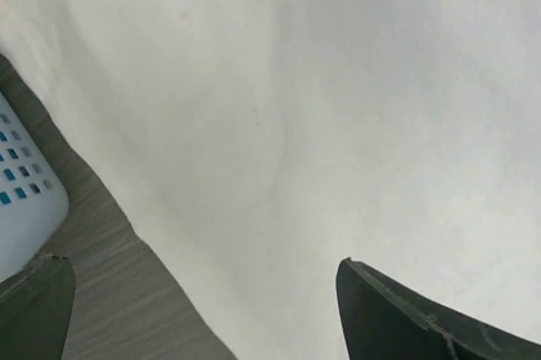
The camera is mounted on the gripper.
Prompt: Which way is the white shirt at (382, 89), left or right of the gripper jaws?
Response: Pretty sure it's right.

Prompt: What's the approach distance from the fingertips to the white shirt at (382, 89)?
Response: 3.8 inches or so.

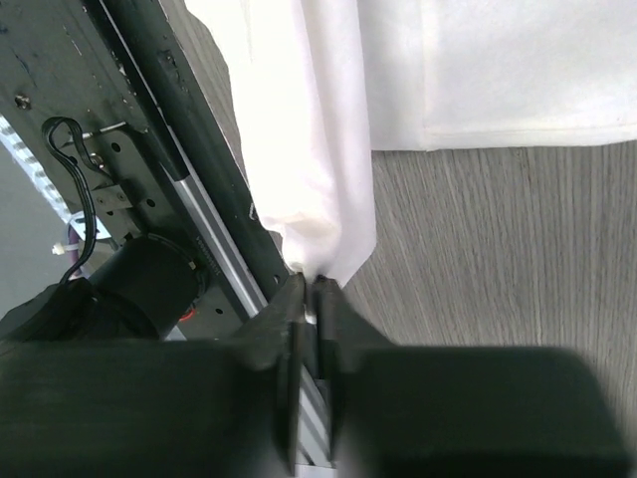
Prompt: What's the approach distance from the fingertips to the cloth at (314, 158)?
Response: 1.2 inches or so.

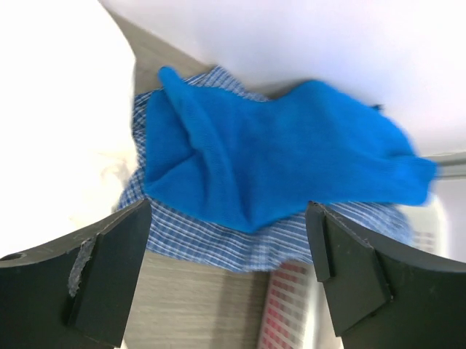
Prompt: What's the approach distance from the fingertips to the blue-checked shirt at (218, 247)?
Response: 1.2 inches or so.

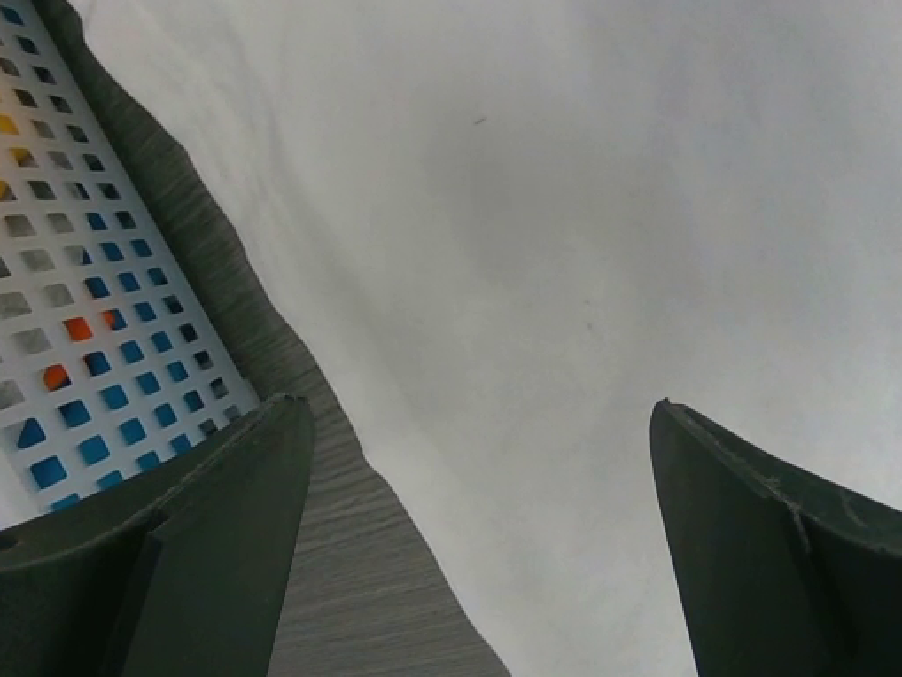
Prompt: What's the approach distance from the fingertips to the cloth at (672, 167)?
Response: 2.4 inches or so.

